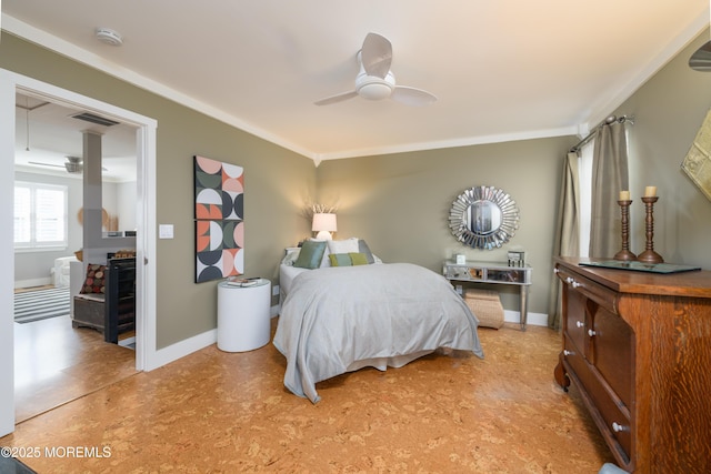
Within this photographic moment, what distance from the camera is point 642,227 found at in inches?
86.6

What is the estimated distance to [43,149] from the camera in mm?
4578

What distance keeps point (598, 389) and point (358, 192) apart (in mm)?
3629

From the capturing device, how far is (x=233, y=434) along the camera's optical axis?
173cm

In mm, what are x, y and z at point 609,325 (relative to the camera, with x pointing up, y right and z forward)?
(-422, 1206, 1412)

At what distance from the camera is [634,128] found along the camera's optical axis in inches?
92.2

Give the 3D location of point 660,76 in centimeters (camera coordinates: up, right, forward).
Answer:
(112, 211, 206)

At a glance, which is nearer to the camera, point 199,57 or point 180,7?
point 180,7

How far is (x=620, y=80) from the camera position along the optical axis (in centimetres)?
243

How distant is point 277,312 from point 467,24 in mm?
3604

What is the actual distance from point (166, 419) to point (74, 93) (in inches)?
88.5

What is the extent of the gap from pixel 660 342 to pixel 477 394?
1.31 metres

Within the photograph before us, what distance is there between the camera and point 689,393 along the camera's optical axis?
1.09m

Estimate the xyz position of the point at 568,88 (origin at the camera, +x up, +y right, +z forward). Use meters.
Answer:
(1.29, 1.85, 2.58)

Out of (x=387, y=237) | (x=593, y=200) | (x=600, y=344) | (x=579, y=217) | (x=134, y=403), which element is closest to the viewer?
(x=600, y=344)

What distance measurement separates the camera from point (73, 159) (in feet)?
16.5

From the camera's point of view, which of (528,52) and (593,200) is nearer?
(528,52)

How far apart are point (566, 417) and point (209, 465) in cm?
211

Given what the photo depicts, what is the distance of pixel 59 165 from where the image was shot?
222 inches

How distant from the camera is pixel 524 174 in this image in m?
3.74

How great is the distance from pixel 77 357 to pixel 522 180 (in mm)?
5120

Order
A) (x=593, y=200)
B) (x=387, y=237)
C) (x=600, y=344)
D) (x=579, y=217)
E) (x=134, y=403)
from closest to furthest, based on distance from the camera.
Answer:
(x=600, y=344)
(x=134, y=403)
(x=593, y=200)
(x=579, y=217)
(x=387, y=237)
